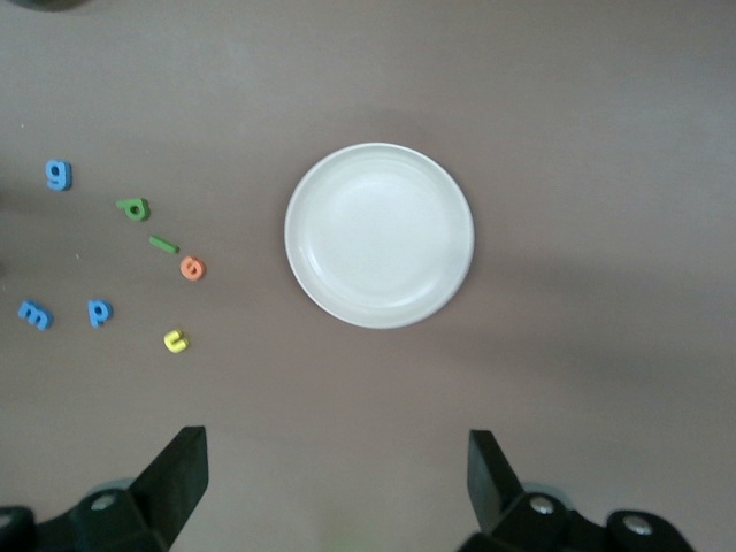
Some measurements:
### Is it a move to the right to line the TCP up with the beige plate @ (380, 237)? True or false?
True

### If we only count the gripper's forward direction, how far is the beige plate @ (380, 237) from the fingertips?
33.6 centimeters ahead.

